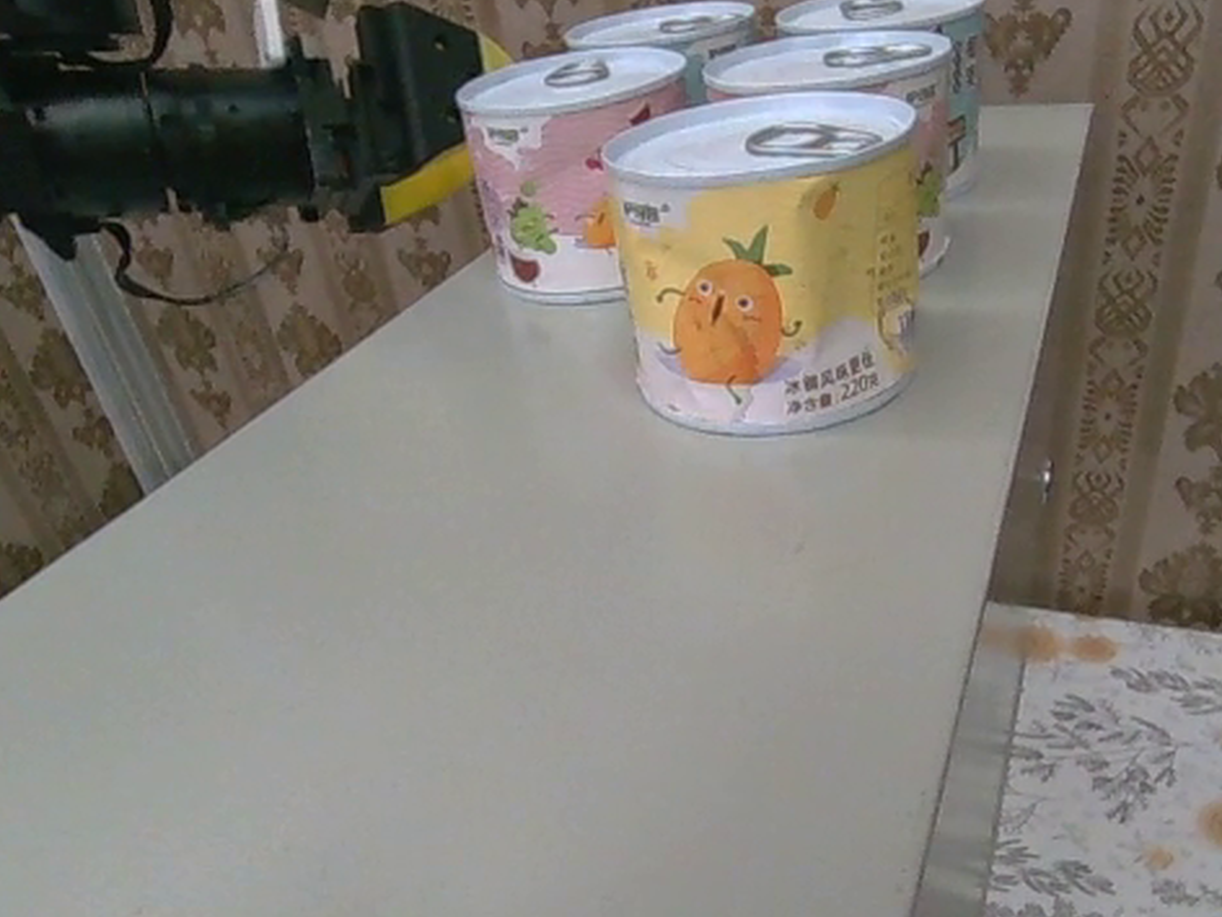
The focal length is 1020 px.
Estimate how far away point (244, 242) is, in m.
0.823
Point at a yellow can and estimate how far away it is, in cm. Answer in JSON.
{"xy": [765, 221], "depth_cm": 21.7}
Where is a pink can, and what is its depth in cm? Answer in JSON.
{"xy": [542, 117], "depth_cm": 29.8}
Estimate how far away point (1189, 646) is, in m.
0.671
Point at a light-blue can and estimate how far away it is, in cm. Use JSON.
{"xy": [948, 11], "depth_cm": 33.7}
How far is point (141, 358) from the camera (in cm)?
94.1
